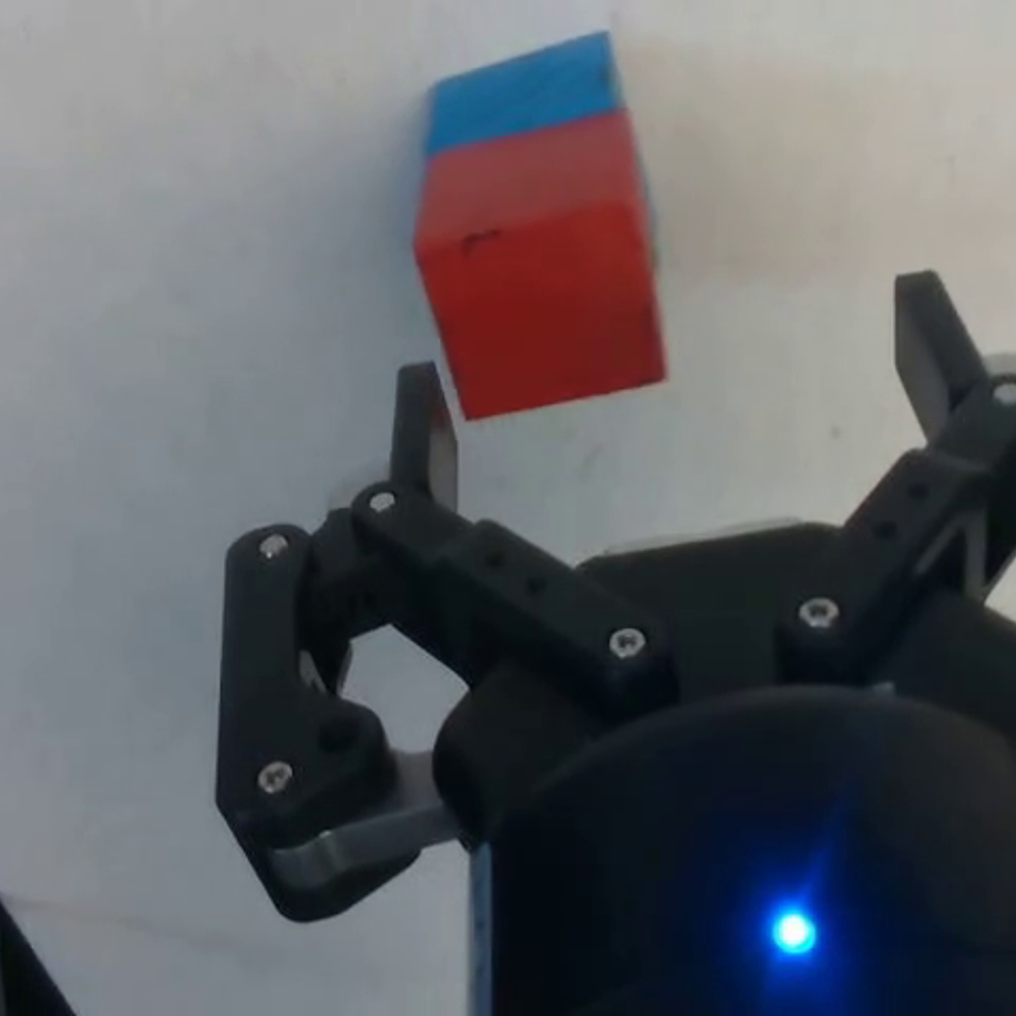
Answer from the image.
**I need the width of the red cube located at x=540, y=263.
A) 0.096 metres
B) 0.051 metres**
B) 0.051 metres

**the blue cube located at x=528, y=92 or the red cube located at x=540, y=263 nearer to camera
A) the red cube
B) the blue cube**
A) the red cube

